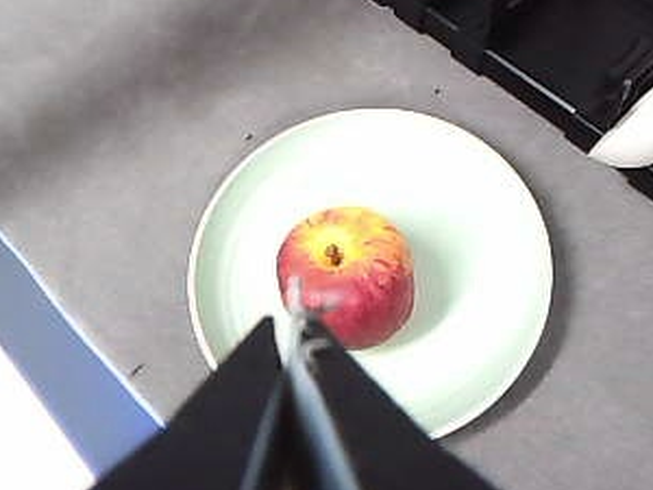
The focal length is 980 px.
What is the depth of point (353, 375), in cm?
11.0
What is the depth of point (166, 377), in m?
0.552
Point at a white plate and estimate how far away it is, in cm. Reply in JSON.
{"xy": [412, 166], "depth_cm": 58.4}
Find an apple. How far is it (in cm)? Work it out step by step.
Pixel: (349, 262)
Edge pixels: (296, 226), (409, 316)
Size in pixels = sqrt((409 - 296)^2 + (316 - 226)^2) = 144 px
True size: about 7.5 cm
Depth = focal length * true size / size in pixels = 980 * 7.5 / 144 = 51.0 cm
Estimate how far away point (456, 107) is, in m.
0.608
